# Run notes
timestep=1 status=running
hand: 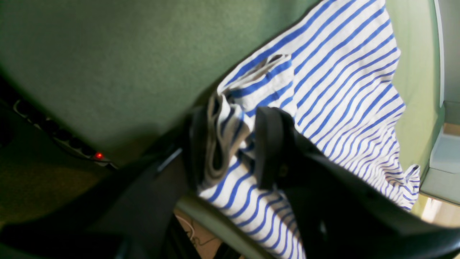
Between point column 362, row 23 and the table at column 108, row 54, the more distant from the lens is point column 362, row 23.
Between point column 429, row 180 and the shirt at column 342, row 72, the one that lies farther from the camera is point column 429, row 180.
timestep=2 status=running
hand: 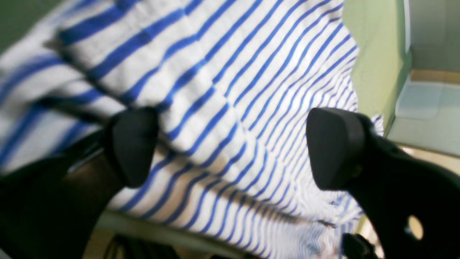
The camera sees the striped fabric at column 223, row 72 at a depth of 0.166 m.
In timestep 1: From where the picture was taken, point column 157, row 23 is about 0.121 m away.
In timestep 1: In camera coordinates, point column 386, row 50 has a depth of 0.262 m.
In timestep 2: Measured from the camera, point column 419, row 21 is 0.560 m away.
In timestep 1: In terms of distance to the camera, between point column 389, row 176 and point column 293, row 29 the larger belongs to point column 389, row 176.
